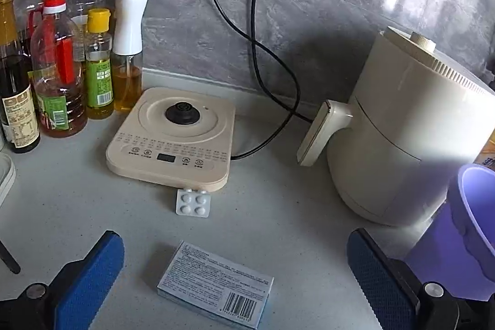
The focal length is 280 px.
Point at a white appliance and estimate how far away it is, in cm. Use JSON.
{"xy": [174, 138], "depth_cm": 41.0}
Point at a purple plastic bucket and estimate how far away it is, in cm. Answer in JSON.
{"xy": [457, 254], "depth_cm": 20.7}
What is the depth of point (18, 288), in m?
0.209
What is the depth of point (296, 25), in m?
0.444
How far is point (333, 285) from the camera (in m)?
0.301
